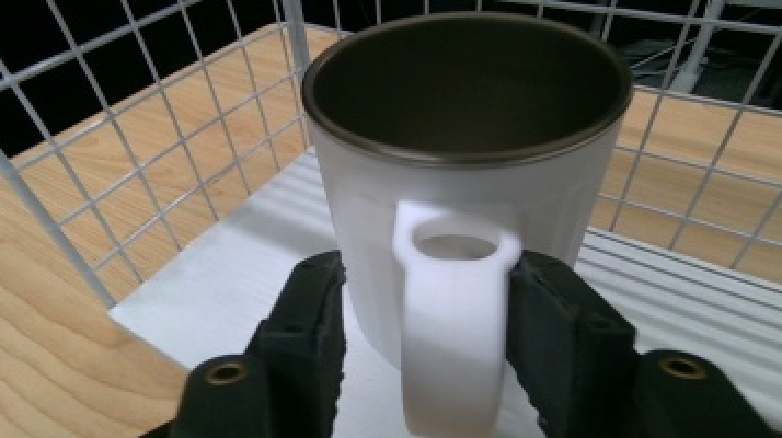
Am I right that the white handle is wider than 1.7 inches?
nope
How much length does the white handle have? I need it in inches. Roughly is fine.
2 inches
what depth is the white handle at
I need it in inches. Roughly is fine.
3 inches
